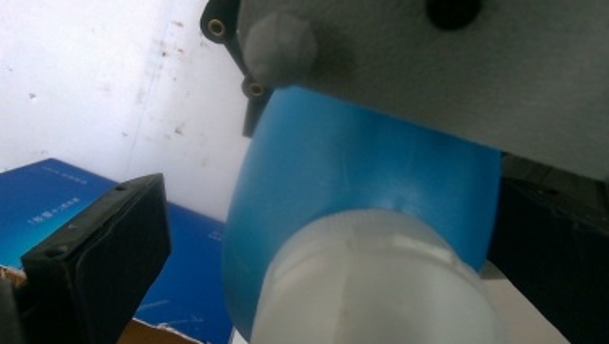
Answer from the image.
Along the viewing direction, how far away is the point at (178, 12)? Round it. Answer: Approximately 13 inches
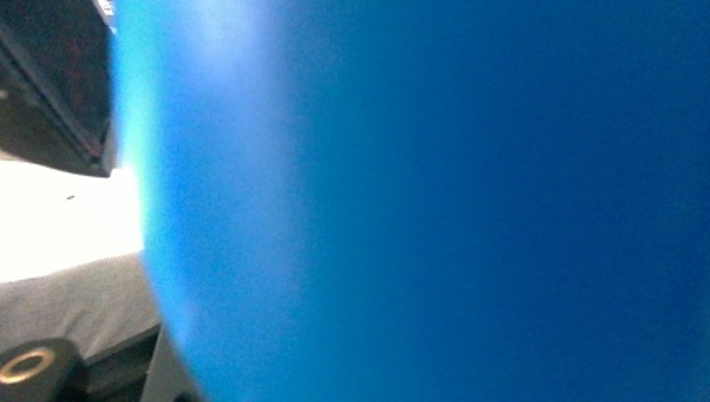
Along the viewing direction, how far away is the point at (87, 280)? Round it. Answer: Approximately 13 inches
